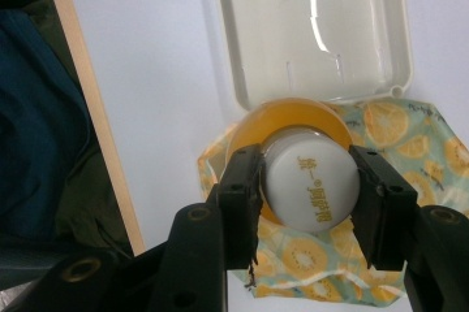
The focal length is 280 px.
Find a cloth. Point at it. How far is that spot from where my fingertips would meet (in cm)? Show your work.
Where the fingertips would meet: at (298, 172), depth ≈ 11.2 cm
Cloth: at (44, 118), depth ≈ 35.9 cm
Ahead = object depth - fingertip depth = 35.9 - 11.2 = 24.7 cm
Right of the fingertips ≈ -30.4 cm
Down from the fingertips ≈ -5.4 cm
Total distance = sqrt(ahead^2 + right^2 + down^2) = sqrt(24.7^2 + (-30.4)^2 + (-5.4)^2) = 39.5 cm
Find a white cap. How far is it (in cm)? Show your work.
Pixel: (312, 186)
Edges: (265, 182), (358, 182)
Apparent span = 358 - 265 = 93 px
Real span ≈ 3.0 cm
Distance = focal length * real span / apparent span = 280 * 3.0 / 93 = 9.0 cm
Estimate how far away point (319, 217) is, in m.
0.092
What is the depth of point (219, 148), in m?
0.298
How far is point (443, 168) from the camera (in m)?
0.300
